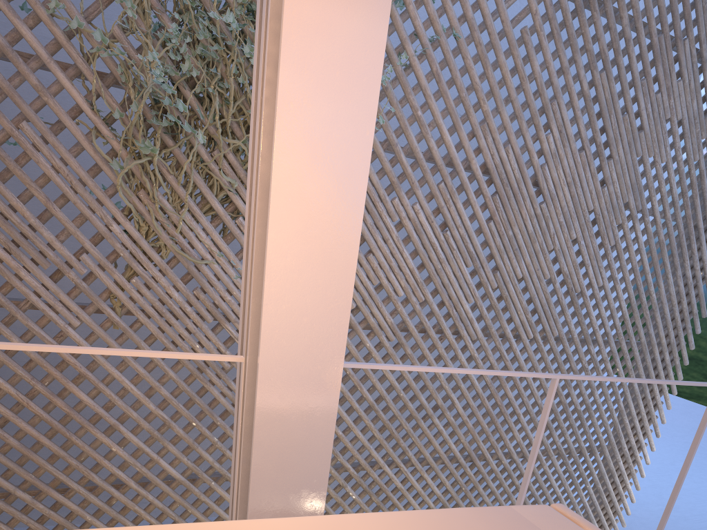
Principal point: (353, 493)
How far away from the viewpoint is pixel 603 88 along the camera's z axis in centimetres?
282

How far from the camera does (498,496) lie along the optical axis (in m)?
3.76

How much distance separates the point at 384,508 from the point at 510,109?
2.89 metres

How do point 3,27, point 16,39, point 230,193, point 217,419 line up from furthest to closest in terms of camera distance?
point 3,27 > point 217,419 > point 230,193 > point 16,39

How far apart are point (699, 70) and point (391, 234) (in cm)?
212

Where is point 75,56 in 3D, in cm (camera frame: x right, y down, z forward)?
(-90, -141, 184)

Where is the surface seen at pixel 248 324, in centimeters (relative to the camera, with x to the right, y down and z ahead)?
(-18, -29, 99)

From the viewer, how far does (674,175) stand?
328cm

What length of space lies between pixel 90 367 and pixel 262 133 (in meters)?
1.73

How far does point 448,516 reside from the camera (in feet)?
2.78

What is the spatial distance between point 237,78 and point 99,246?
162 centimetres

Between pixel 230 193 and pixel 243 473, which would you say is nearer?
pixel 243 473

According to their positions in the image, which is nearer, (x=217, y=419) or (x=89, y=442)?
(x=217, y=419)

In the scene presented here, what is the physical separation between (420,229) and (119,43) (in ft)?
4.53

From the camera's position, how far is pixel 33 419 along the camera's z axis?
7.53 ft

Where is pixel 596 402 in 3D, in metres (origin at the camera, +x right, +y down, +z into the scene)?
(1.64, -0.61, 3.83)

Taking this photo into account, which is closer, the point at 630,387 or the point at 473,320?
the point at 473,320

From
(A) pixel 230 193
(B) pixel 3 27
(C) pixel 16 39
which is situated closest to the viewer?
(C) pixel 16 39

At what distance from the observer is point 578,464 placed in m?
4.02

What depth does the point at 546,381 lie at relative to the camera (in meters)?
3.59

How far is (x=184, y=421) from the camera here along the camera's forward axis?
3.96 m

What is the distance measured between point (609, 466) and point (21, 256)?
3849mm

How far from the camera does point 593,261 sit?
10.7 feet
